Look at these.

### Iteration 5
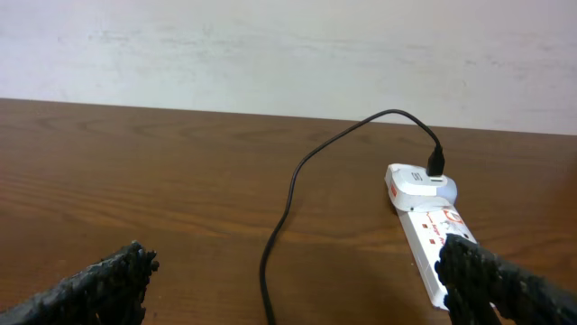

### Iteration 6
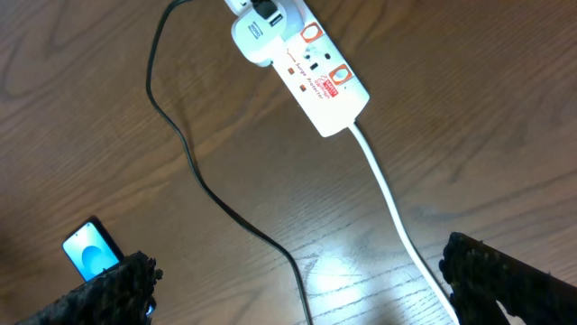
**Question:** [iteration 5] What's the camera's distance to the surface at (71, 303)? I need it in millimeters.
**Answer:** 65

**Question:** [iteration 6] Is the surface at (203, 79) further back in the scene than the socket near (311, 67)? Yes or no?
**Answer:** yes

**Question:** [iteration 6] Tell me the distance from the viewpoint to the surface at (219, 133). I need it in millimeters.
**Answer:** 364

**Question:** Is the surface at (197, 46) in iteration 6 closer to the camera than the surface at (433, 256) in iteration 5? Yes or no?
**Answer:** no

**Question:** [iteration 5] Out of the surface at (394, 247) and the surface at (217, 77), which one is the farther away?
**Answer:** surface at (217, 77)

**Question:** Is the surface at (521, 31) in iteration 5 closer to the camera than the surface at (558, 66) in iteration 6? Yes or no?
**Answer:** no

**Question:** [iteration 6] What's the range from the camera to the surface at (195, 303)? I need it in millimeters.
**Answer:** 402

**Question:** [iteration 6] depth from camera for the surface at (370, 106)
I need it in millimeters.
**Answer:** 327

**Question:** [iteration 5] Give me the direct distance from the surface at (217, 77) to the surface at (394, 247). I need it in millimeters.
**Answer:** 453

